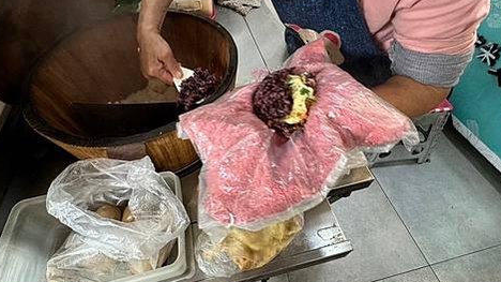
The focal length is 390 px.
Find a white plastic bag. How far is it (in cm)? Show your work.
Location: (110, 235)
Edge pixels: (47, 264), (169, 188)
Size in the image = sqrt((169 - 47)^2 + (264 - 188)^2) = 144 px
Physical size: about 23.9 cm
Depth = focal length * physical size / size in the image = 390 * 23.9 / 144 = 64.7 cm
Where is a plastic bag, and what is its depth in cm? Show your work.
Location: (277, 161)
Edge pixels: (200, 187), (386, 103)
Size in the image = sqrt((386 - 200)^2 + (187 - 103)^2) = 204 px
Physical size: about 29.4 cm
Depth = focal length * physical size / size in the image = 390 * 29.4 / 204 = 56.2 cm
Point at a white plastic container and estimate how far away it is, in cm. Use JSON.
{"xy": [33, 257], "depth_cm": 68.1}
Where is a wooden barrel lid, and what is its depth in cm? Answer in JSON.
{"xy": [46, 2], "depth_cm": 77.4}
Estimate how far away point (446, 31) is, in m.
0.621
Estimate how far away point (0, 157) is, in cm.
78.1
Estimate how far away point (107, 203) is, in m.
0.701
